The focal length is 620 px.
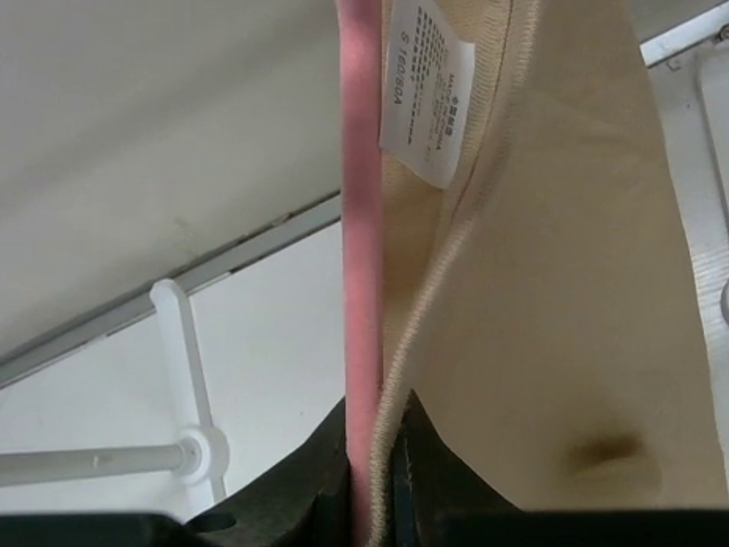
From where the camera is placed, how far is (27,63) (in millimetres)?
402

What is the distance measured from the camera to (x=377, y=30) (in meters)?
0.103

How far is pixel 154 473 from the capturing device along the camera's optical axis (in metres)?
0.654

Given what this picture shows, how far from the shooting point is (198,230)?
0.633 m

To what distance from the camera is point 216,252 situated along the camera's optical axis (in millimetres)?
672

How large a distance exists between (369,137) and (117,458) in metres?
0.495

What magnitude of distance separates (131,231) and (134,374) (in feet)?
0.583

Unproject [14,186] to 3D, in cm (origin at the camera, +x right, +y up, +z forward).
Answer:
(-27.3, 6.7, 50.7)

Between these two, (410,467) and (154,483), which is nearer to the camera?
(410,467)

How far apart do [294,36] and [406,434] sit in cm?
37.5

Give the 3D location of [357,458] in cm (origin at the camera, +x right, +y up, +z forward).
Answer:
(-0.1, -2.9, 9.7)

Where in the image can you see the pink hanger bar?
(357, 173)

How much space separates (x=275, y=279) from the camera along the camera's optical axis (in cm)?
62.6

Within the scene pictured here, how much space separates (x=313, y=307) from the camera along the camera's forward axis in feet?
1.965

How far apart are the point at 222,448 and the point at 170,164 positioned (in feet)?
0.904

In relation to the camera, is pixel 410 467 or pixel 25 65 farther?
pixel 25 65

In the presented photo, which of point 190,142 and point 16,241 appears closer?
point 190,142

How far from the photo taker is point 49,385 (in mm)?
756
